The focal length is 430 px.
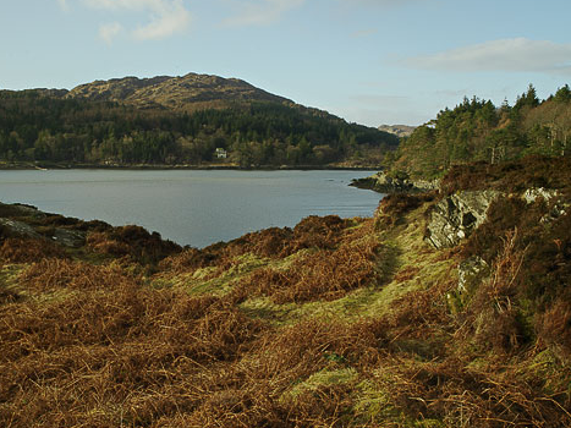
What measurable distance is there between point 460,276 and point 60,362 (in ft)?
24.6

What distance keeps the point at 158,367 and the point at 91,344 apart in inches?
75.0

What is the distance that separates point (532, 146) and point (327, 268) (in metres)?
69.8

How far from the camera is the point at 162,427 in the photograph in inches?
183

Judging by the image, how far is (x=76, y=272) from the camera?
503 inches

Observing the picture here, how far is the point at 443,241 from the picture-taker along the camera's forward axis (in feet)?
38.8

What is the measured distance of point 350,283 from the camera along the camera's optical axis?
1078 cm

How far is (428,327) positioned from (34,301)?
365 inches

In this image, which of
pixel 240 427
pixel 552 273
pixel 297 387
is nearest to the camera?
pixel 240 427

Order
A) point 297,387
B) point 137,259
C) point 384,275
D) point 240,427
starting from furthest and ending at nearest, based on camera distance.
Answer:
point 137,259 → point 384,275 → point 297,387 → point 240,427

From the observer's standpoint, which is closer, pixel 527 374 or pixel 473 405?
pixel 473 405

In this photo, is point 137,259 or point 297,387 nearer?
point 297,387

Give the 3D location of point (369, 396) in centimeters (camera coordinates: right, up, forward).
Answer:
(103, -227, 519)

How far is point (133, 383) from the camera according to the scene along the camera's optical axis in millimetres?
5969

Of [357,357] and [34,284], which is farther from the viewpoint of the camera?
[34,284]

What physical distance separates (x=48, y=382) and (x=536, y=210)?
959cm

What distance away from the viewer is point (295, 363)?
255 inches

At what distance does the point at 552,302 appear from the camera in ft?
21.0

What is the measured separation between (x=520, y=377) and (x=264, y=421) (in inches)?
137

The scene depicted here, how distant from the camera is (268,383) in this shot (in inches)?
226

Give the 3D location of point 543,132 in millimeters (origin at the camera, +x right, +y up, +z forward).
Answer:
(38174, 11789, 67435)

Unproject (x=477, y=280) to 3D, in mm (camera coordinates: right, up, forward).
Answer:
(3552, -1271, 8135)

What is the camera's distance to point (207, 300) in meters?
9.83
